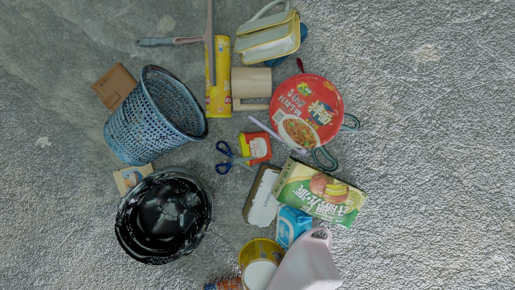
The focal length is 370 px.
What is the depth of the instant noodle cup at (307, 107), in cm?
96.7
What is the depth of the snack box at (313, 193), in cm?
98.3
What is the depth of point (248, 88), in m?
0.938
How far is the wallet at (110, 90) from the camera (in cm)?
101.0
